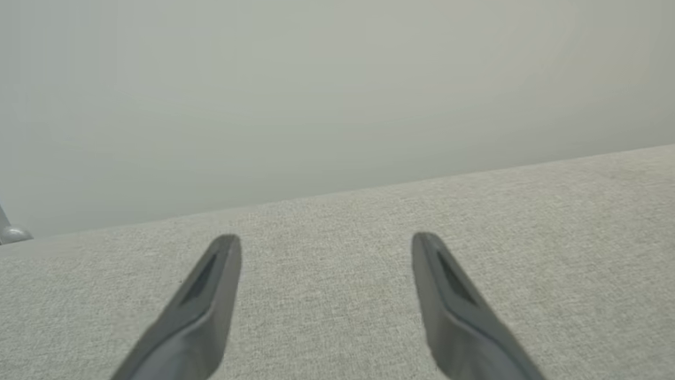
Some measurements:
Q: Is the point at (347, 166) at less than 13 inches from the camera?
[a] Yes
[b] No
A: [b] No
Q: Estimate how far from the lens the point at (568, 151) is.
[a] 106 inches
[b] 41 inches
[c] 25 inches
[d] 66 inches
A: [c] 25 inches
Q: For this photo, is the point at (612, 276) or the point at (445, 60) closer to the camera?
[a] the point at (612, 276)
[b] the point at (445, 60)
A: [a] the point at (612, 276)
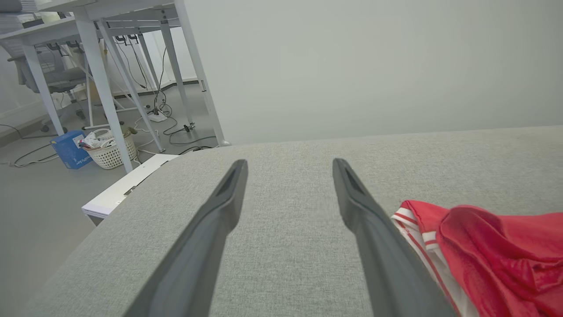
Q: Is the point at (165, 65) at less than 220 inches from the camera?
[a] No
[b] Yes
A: [b] Yes
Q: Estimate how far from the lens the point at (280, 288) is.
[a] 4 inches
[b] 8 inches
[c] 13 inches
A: [b] 8 inches
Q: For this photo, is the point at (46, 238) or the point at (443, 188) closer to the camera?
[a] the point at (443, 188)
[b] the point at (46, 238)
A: [a] the point at (443, 188)
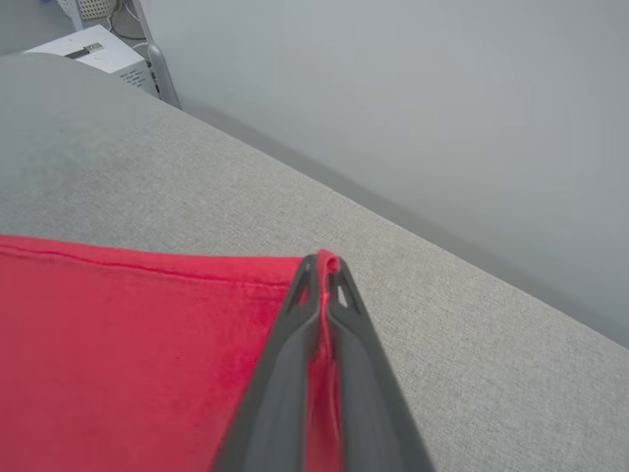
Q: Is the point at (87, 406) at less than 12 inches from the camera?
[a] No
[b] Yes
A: [b] Yes
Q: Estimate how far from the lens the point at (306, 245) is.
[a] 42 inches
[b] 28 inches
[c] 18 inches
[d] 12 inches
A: [d] 12 inches
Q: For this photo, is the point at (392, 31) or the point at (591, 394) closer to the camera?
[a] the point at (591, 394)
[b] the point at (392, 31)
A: [a] the point at (591, 394)
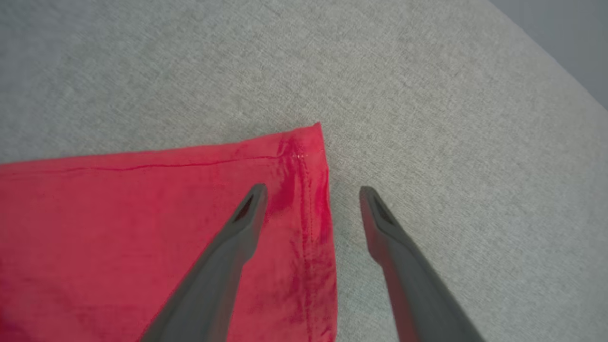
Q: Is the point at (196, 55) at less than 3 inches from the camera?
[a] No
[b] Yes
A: [a] No
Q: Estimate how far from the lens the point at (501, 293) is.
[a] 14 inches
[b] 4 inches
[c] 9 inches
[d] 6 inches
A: [d] 6 inches
